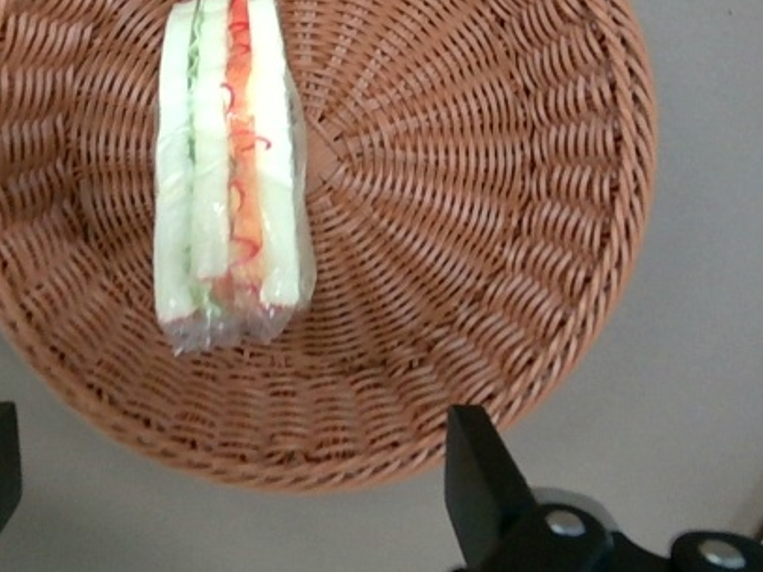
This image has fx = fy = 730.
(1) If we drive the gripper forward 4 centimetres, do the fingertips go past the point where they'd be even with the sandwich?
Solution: No
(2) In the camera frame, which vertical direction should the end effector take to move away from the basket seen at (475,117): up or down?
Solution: Down
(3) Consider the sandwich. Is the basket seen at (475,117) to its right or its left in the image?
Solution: Right
